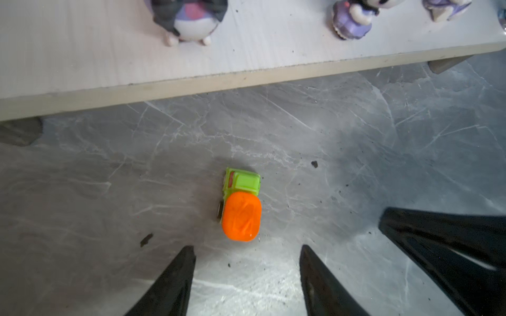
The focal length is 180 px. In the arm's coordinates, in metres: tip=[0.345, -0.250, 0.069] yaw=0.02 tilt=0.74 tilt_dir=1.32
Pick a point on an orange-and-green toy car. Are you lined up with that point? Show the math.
Orange-and-green toy car: at (239, 208)
Spot straight below the gripper: (229, 237)
Error right in the image ~ 0.000 m
Error up in the image ~ 0.023 m
Image right, in the arm's axes = (cos(yaw), sin(yaw)) = (cos(0.02), sin(0.02)) = (1.000, 0.020)
Image up, in the arm's axes = (-sin(yaw), cos(yaw)) = (-0.020, 1.000)
Move = error right * image right + error up * image up = 0.000 * (1.000, 0.020) + 0.023 * (-0.020, 1.000) = (0.000, 0.023) m
Target = tip + move = (0.345, -0.250) + (0.000, 0.023) = (0.345, -0.227) m
Length of the move = sqrt(0.000**2 + 0.023**2) = 0.023 m
Lined up (within 0.02 m)? 0.023 >= 0.02, so no
